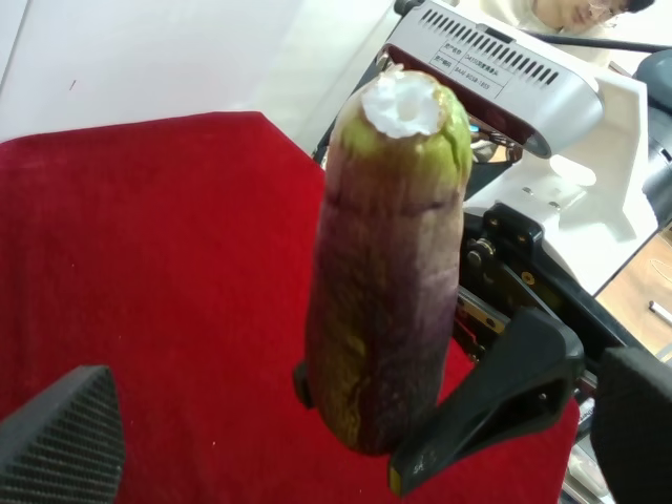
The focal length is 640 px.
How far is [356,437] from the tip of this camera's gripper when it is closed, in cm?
8.2

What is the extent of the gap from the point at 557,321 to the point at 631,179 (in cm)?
6.0

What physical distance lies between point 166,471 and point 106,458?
34.3 centimetres

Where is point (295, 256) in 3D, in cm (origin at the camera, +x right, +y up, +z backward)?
(-4.9, -0.4, -70.7)

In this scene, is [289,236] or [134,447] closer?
[134,447]

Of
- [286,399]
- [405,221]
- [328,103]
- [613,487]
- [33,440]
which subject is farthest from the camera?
[328,103]

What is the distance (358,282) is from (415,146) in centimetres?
4.2

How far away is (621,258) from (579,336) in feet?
0.14

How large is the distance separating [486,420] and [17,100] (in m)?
0.52

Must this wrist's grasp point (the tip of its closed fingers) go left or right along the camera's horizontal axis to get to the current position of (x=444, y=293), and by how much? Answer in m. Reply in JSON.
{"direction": "right", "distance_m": 0.024}

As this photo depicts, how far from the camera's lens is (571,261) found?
0.788 feet

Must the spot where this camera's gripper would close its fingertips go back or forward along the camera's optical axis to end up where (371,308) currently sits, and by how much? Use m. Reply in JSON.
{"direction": "forward", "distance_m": 0.045}

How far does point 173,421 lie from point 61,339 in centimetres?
9.9

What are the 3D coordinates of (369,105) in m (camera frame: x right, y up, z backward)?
(0.006, 0.031, -0.137)

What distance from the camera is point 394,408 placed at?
0.620 ft

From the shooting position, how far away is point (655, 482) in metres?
0.10

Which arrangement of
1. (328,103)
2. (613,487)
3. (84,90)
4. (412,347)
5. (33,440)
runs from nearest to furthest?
(33,440), (613,487), (412,347), (84,90), (328,103)

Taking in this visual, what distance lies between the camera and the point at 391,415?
0.19 metres

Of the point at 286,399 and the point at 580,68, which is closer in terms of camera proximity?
the point at 580,68

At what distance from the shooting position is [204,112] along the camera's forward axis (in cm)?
82.7

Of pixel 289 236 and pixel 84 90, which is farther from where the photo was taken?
pixel 289 236

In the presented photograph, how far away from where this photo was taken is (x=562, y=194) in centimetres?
24.6

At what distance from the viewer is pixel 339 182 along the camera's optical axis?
14.7 centimetres

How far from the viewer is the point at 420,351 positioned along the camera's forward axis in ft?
0.58

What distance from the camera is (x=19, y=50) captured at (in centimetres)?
52.5

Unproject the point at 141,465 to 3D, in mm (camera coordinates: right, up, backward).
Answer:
(-130, -139, -423)

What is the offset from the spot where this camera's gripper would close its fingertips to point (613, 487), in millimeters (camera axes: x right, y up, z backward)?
(44, -13, 6)
